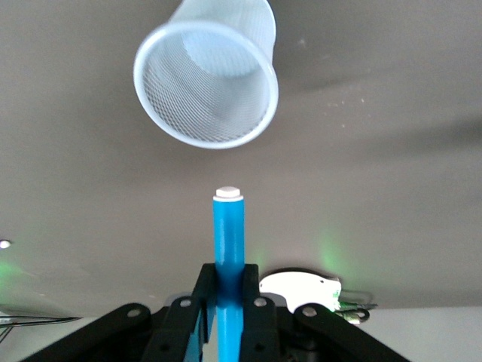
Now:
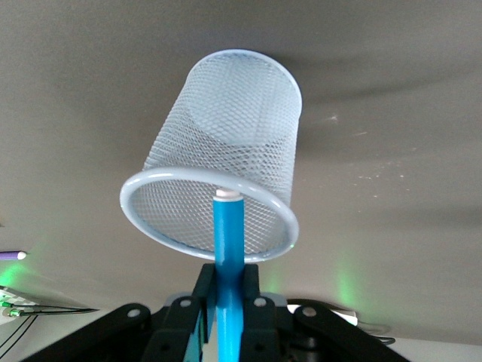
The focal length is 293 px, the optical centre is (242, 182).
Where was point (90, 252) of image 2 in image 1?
[78, 231]
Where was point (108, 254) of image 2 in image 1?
[96, 232]
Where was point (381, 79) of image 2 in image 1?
out of view
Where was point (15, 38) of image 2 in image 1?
out of view
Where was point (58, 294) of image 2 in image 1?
[39, 299]
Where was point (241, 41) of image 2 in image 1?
out of view
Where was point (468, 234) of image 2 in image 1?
[425, 163]
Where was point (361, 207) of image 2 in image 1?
[332, 140]
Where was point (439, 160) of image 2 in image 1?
[391, 80]
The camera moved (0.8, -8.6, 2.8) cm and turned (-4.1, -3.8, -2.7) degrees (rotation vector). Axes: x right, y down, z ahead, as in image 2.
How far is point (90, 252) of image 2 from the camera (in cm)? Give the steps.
Same point in image 1: (78, 231)
Lens distortion: small
Corrected for the turn = (78, 231) rotated by (4.1, 3.8, 2.7) degrees = (102, 201)
Parallax in y = 201 − 252 = -51 px
Pixels from centre = 201 − 182 = 19 px
Depth = (focal length × move down − pixels from centre × move ahead) / parallax = (293 × (-8.6) − 19 × 2.8) / (-51) = (-2519.8 − 53.2) / (-51) = -2573 / (-51) = 50.5 cm
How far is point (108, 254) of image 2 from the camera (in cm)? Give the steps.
Same point in image 1: (96, 232)
Lens distortion: small
Corrected for the turn = (96, 232) rotated by (4.1, 3.8, 2.7) degrees = (119, 203)
Parallax in y = 203 − 254 = -51 px
Pixels from centre = 203 − 182 = 21 px
Depth = (focal length × move down − pixels from centre × move ahead) / parallax = (293 × (-8.6) − 21 × 2.8) / (-51) = (-2519.8 − 58.8) / (-51) = -2578.6 / (-51) = 50.6 cm
